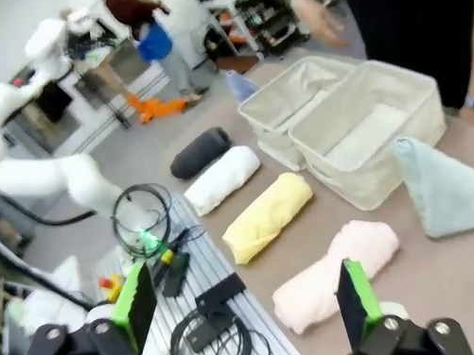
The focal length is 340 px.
To shove the teal towel located at [458, 198] toward the middle of the image, which side of it do you press on, right or left?
[1] left
[2] right
[2] right

Sweeping sideways from the photo's centre, which direction gets you to the teal towel located at [458, 198] before you hit the edge, right or left?
[1] left
[2] right
[2] right

